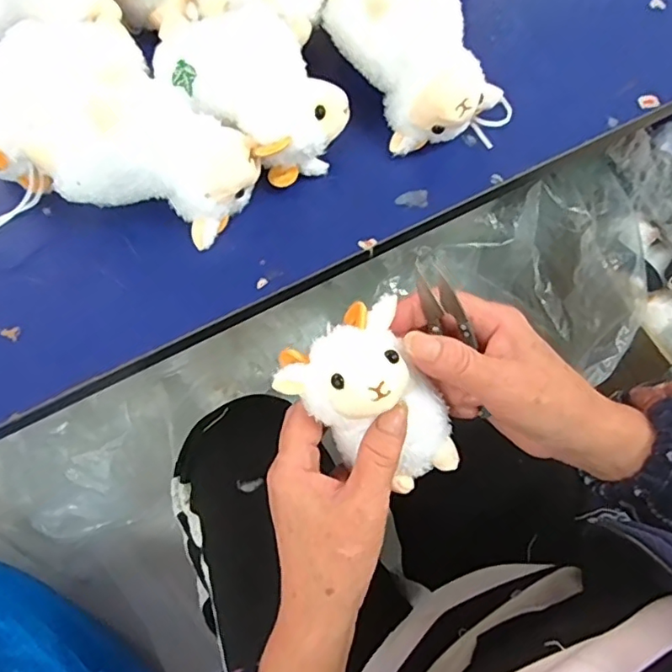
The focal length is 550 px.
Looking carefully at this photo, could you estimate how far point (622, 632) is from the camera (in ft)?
0.772

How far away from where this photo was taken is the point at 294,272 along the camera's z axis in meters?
0.338

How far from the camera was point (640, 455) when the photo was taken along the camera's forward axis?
290 mm

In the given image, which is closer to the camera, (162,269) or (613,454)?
(613,454)

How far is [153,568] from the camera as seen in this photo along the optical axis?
0.761 meters

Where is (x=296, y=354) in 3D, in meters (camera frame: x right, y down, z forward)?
(-0.021, 0.010, 0.290)

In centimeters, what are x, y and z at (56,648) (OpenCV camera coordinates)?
(-30.4, 33.8, 58.2)

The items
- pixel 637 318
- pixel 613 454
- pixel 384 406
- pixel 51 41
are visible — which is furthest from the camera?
pixel 637 318

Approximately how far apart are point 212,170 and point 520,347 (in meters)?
0.192

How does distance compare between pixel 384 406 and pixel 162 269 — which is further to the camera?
pixel 162 269

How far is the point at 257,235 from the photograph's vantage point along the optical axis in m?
0.344

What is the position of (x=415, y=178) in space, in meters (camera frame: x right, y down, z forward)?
(0.050, -0.099, 0.358)

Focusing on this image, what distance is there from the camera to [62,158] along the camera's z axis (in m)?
0.301

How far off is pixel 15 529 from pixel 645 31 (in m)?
0.911

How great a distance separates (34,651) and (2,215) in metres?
0.479

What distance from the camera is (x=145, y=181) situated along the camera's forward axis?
310 millimetres

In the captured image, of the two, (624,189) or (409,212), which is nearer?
(409,212)

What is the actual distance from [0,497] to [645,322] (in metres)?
0.870

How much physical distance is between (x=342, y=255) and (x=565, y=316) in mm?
428

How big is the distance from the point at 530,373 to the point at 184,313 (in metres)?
0.201

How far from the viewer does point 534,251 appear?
68.2cm

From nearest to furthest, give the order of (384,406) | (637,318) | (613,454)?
(384,406), (613,454), (637,318)

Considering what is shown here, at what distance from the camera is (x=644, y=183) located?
0.645 m
